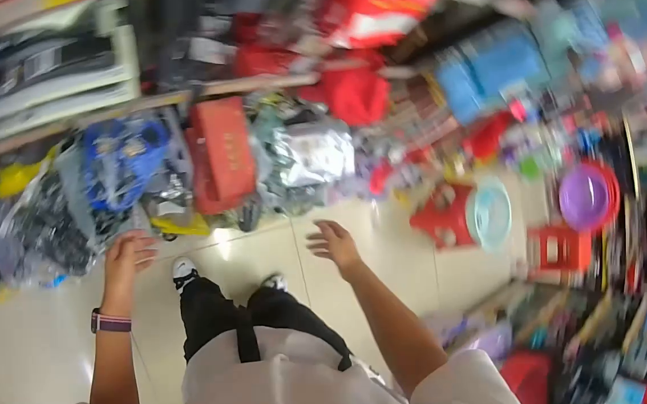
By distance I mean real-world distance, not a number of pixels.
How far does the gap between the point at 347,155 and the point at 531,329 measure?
1476mm

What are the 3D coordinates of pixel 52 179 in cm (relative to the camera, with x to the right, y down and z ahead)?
(-77.0, -7.6, 78.7)

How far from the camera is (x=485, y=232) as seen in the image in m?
1.596

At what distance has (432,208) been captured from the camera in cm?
187.6

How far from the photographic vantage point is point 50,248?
772mm

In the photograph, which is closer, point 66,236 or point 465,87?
point 465,87

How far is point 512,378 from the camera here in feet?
3.637

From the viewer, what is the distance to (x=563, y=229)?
272.1 cm

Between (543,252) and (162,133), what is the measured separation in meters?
2.889

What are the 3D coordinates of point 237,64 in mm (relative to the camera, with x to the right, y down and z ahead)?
(-173, -292, 680)

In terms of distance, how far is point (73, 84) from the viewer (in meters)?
0.404

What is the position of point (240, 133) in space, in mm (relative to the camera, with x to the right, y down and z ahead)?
(-217, -185, 906)

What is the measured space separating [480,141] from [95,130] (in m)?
1.365

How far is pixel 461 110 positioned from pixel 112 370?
84.9 cm

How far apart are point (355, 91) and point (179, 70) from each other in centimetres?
42.1

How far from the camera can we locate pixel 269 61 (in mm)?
679

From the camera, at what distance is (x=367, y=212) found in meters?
1.780

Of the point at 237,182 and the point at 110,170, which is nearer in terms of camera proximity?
the point at 110,170

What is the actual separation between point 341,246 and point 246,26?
0.466 metres

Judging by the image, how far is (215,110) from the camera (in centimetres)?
85.7
